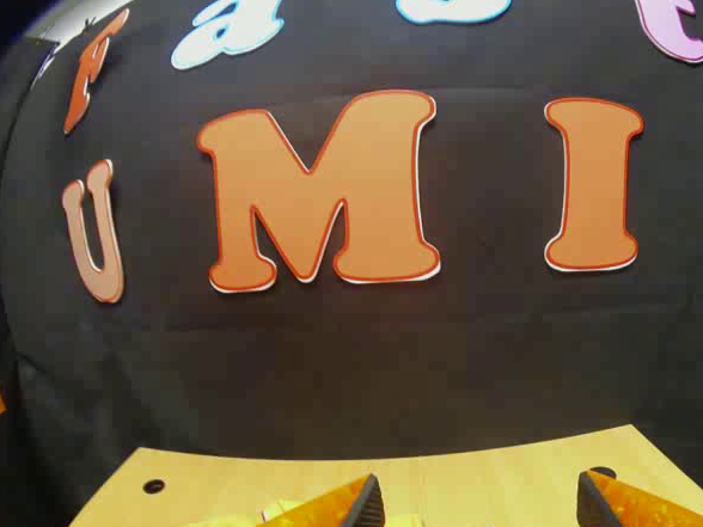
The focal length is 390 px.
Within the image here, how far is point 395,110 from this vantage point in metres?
0.510

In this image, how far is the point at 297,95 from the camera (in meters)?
0.526

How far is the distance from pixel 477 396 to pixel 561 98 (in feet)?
1.848

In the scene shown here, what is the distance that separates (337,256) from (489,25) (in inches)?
18.41

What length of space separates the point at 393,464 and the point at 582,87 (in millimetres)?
795

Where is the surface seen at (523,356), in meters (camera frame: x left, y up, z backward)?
(-0.270, -0.168, -0.552)

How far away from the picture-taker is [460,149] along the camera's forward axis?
50.8cm

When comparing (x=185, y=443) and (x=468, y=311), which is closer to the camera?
(x=468, y=311)

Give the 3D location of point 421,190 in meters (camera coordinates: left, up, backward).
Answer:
(-0.093, 0.117, -0.526)

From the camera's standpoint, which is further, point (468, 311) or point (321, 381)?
point (321, 381)

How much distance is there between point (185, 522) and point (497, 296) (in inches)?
26.65

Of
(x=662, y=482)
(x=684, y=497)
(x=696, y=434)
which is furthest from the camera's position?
(x=696, y=434)

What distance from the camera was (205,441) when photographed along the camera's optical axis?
673 millimetres

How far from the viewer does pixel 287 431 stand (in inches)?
25.45

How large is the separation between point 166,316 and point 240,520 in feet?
1.318

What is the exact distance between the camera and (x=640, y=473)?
1.297 ft

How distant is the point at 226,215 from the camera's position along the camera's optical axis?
1.889 feet

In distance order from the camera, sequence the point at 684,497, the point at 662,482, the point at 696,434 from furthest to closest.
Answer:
the point at 696,434
the point at 662,482
the point at 684,497

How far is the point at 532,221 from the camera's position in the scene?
1.670ft

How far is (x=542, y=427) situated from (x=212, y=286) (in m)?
0.643

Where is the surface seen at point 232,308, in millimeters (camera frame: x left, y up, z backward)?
(198, -76, -608)

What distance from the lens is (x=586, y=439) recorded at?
21.64 inches
